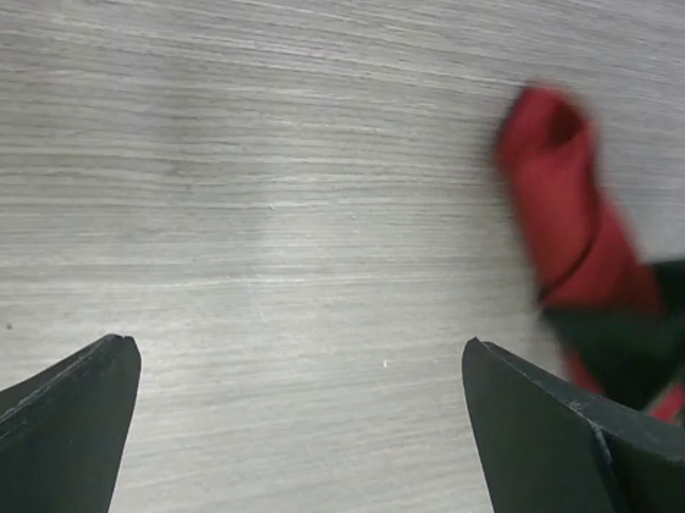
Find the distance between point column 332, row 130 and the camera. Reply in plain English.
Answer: It's about 0.269 meters away.
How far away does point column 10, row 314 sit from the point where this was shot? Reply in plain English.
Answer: I'd say 0.224 meters.
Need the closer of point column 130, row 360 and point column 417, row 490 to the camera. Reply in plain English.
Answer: Point column 130, row 360, it seems.
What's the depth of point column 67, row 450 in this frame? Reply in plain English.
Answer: About 0.100 meters.
